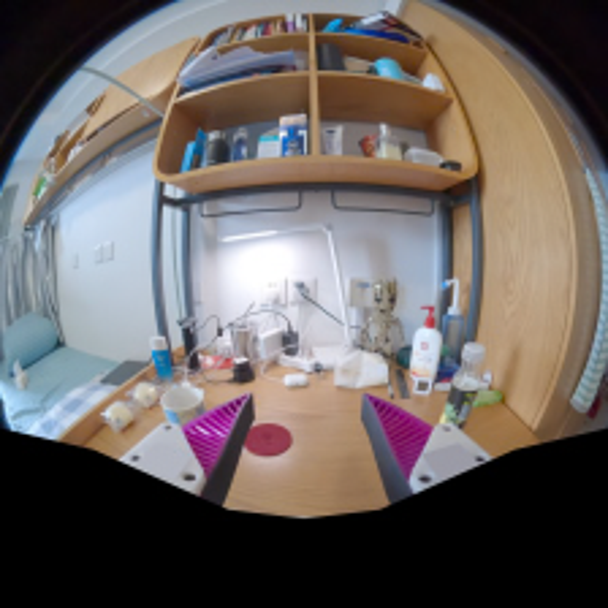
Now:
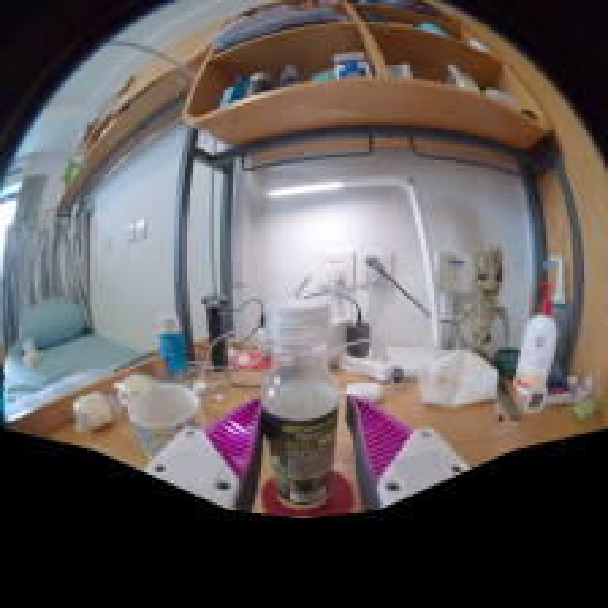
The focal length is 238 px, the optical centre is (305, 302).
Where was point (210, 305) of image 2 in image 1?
[185, 326]
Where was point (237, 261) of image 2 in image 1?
[196, 284]
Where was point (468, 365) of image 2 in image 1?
[365, 360]
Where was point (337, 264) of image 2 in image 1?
[274, 288]
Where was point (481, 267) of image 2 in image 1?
[377, 293]
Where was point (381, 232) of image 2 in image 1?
[306, 262]
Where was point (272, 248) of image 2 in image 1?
[224, 274]
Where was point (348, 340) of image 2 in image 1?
[282, 345]
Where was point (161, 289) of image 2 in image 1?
[131, 305]
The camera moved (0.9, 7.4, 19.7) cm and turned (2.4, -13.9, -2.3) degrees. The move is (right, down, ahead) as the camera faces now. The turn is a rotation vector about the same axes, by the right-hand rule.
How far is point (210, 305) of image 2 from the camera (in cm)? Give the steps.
Same point in image 1: (185, 326)
Lens distortion: too large to triangulate
Depth ≈ 44.1 cm
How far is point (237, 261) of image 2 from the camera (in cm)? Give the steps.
Same point in image 1: (196, 284)
Lens distortion: too large to triangulate
Depth ≈ 63.7 cm
